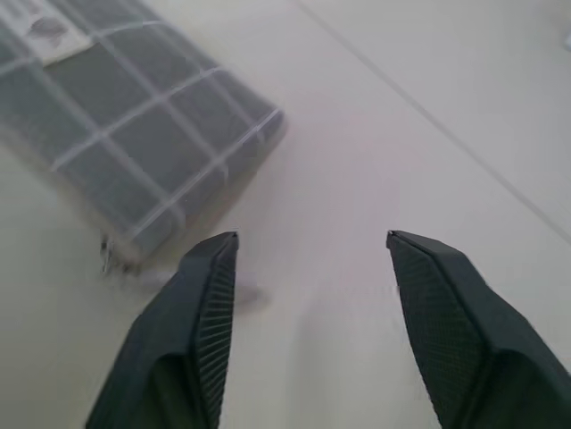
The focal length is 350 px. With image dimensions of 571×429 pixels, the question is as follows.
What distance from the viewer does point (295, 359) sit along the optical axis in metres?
0.15

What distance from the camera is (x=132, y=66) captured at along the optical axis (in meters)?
0.17

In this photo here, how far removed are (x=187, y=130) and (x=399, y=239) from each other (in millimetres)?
119

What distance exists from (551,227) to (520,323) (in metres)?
0.23

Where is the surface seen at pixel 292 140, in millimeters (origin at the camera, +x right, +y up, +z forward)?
(7, 46, 219)

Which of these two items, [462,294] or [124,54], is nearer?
[462,294]

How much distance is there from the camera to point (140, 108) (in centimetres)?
16.4

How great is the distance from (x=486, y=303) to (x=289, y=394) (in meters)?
0.10

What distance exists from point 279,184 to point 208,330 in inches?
5.57

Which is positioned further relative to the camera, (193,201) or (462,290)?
(193,201)

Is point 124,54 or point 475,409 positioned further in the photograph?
point 124,54

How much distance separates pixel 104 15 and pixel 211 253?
0.557 feet

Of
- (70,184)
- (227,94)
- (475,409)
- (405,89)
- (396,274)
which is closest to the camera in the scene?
(475,409)

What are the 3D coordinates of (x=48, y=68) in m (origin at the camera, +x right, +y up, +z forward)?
(-0.101, 0.064, 0.152)

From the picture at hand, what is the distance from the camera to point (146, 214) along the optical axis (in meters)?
0.14

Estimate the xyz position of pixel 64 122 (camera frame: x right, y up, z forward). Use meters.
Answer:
(-0.089, 0.038, 0.144)

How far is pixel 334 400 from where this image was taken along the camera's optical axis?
0.14 metres

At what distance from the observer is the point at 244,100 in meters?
0.20

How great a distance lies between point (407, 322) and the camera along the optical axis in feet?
0.28

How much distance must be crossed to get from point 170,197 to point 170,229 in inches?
0.54

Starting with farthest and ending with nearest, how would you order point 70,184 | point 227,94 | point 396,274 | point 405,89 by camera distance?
point 405,89, point 227,94, point 70,184, point 396,274

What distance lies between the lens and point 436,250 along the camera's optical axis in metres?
0.08

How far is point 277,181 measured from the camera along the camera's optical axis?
7.89 inches
